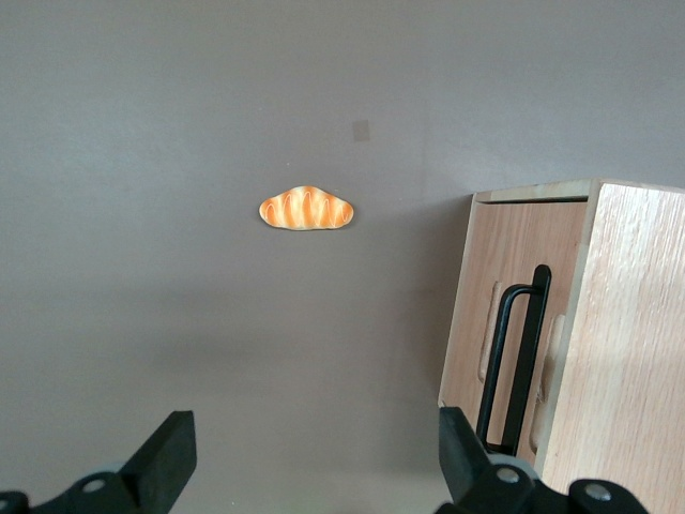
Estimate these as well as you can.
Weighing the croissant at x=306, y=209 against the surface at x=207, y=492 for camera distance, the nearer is the croissant at x=306, y=209.
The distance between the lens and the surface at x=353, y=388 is 65.9 centimetres.
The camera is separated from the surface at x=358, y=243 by 63.2 centimetres.
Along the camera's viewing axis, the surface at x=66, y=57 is 60.3 centimetres out.
